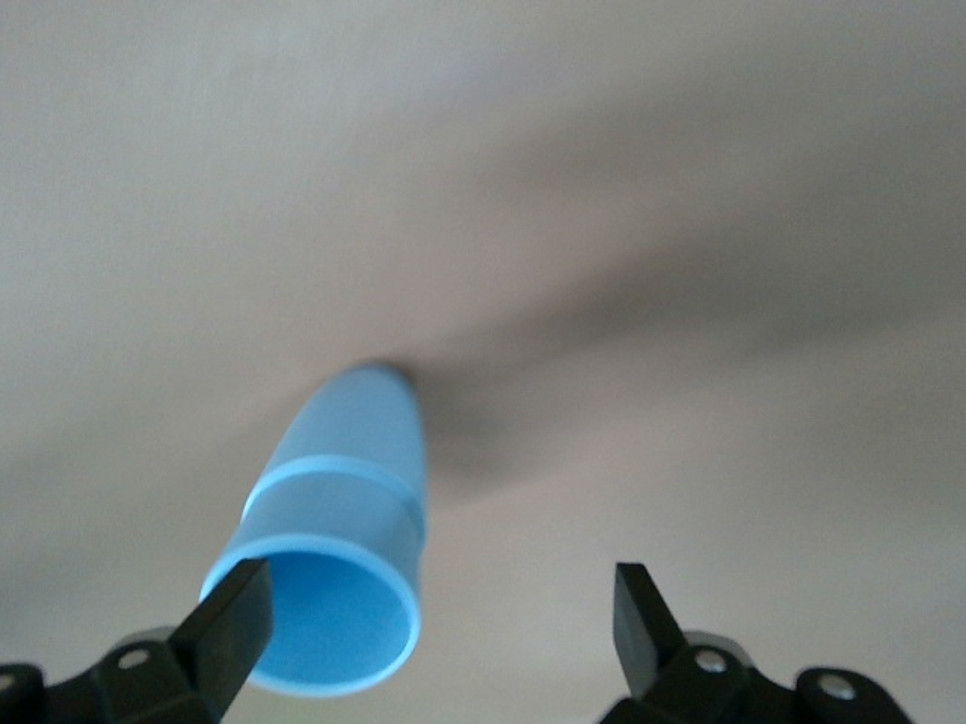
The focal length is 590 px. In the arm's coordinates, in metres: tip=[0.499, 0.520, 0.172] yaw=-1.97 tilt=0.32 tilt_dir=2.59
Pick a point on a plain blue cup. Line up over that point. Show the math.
Plain blue cup: at (334, 513)
Going straight down, the gripper lands at: (479, 335)
Error right in the picture ≈ -0.042 m
Error up in the picture ≈ -0.005 m
Picture right, in the arm's axes = (cos(yaw), sin(yaw)) = (cos(-1.97), sin(-1.97)) = (-0.389, -0.921)
Picture up, in the arm's axes = (-sin(yaw), cos(yaw)) = (0.921, -0.389)
Move = error right * picture right + error up * picture up = -0.042 * (-0.389, -0.921) + (-0.005) * (0.921, -0.389) = (0.012, 0.041) m
Target = tip + move = (0.499, 0.520) + (0.012, 0.041) = (0.511, 0.561) m
Distance to move = sqrt(0.012^2 + 0.041^2) = 0.043 m
Lined up to begin with (within 0.02 m)? 0.043 >= 0.02, so no
